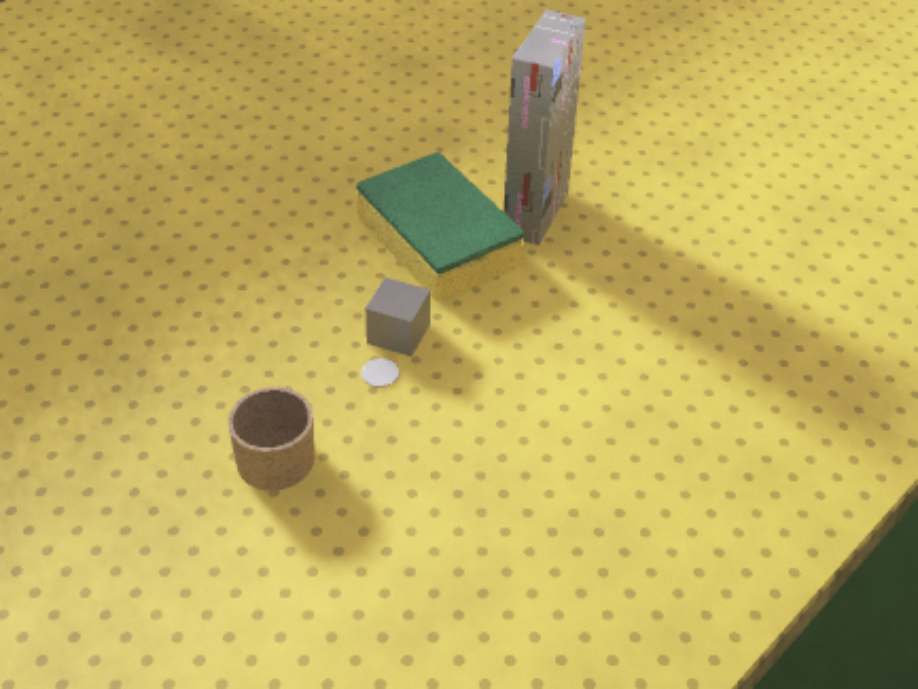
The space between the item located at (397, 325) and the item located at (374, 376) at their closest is 0.4 in.
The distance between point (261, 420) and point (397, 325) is 4.2 in.
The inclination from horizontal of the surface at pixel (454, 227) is 0°.
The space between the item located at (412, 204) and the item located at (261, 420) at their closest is 5.5 in.
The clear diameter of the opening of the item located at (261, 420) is 1.7 in.
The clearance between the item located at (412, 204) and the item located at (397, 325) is 0.8 in.
